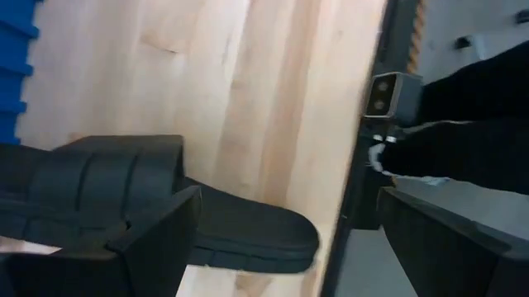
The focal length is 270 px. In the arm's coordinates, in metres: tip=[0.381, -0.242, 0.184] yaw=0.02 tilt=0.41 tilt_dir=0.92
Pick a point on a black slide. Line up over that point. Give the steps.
Black slide: pixel (105, 176)
Going straight down, the gripper lands at: (235, 165)
Gap right in the image ≈ -0.094 m
Gap up in the image ≈ 0.001 m
Image right, in the arm's axes = (cos(yaw), sin(yaw)) = (cos(0.02), sin(0.02)) = (1.000, 0.020)
Image up, in the arm's axes = (-sin(yaw), cos(yaw)) = (-0.020, 1.000)
Move = gap right * image right + gap up * image up = -0.094 * (1.000, 0.020) + 0.001 * (-0.020, 1.000) = (-0.094, -0.001) m
New position = tip + move = (0.381, -0.242) + (-0.094, -0.001) = (0.287, -0.243) m
Length of the move = sqrt((-0.094)^2 + (-0.001)^2) = 0.094 m
Lined up to begin with (within 0.02 m)? 0.094 >= 0.02, so no
